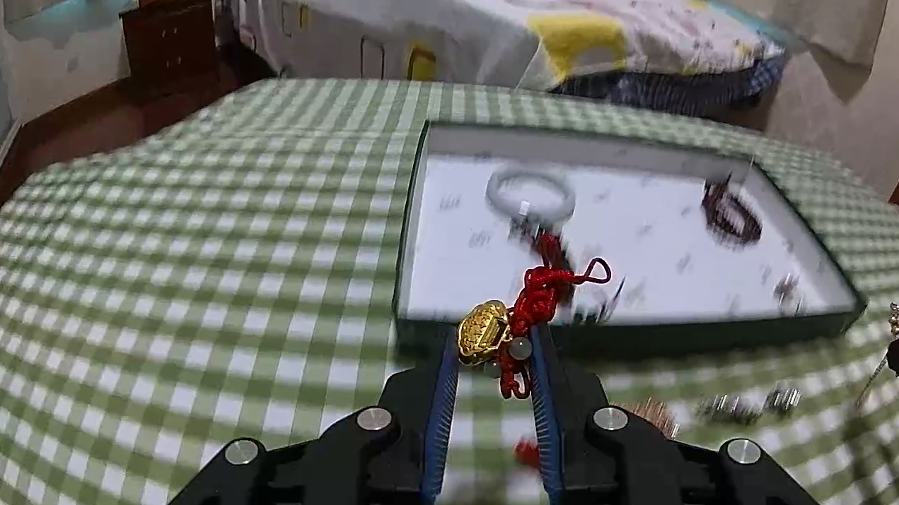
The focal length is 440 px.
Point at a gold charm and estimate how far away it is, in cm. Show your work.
Location: (483, 333)
Endpoints: (456, 332), (507, 332)
Apparent span = 507 - 456 = 51 px
Real span ≈ 1.5 cm
Distance from the camera = focal length × real span / apparent span = 440 × 1.5 / 51 = 12.9 cm
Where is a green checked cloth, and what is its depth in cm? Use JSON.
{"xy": [175, 268], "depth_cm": 23.7}
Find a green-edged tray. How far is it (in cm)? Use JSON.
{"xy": [624, 327], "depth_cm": 21.0}
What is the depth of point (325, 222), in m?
0.292
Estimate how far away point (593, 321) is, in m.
0.206
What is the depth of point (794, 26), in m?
1.274
